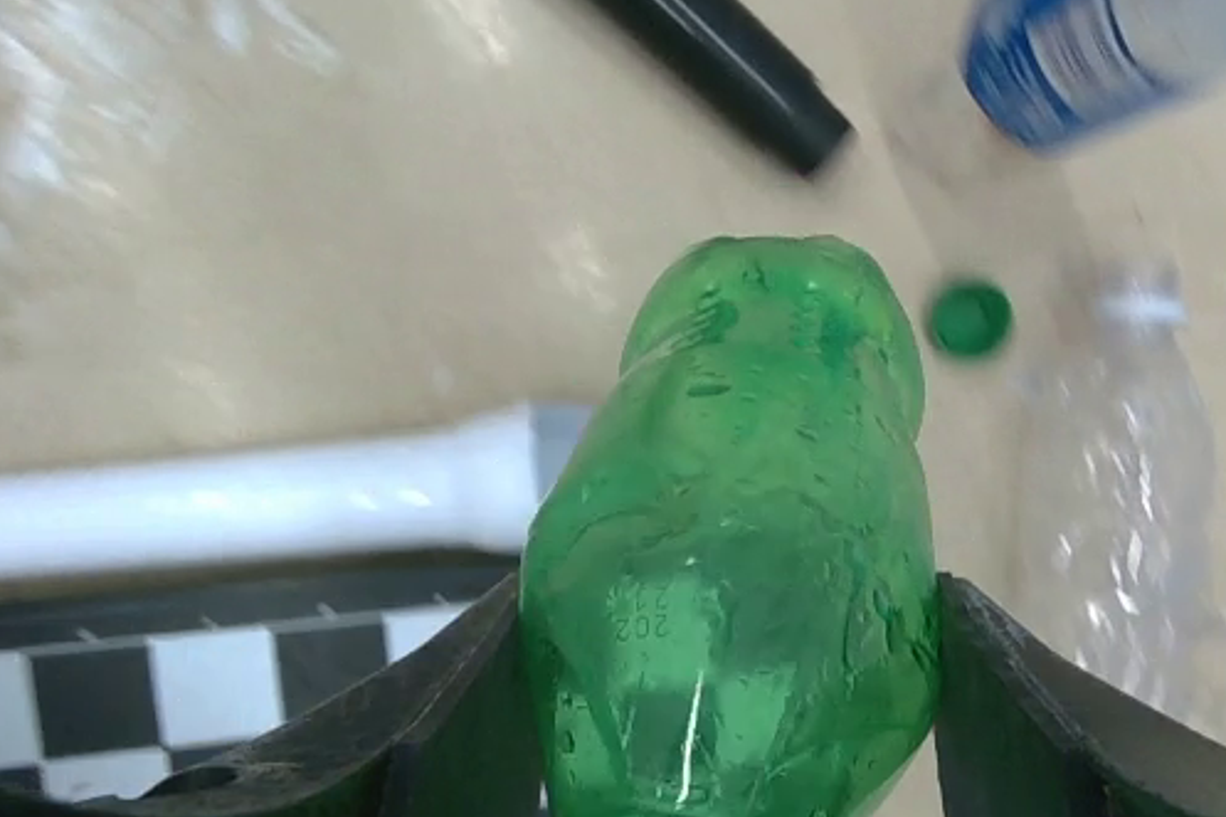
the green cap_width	3.1 centimetres
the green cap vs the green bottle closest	the green bottle
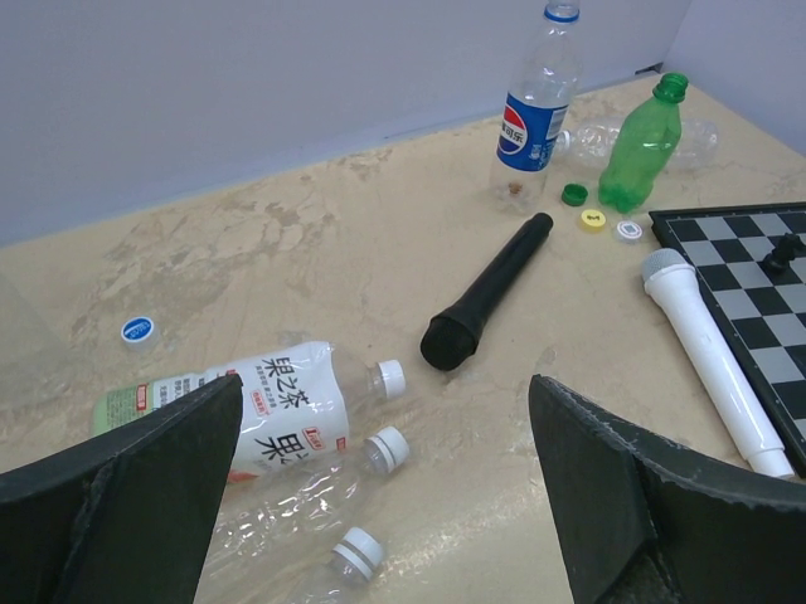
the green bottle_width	5.7 centimetres
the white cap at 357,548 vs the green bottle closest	the white cap
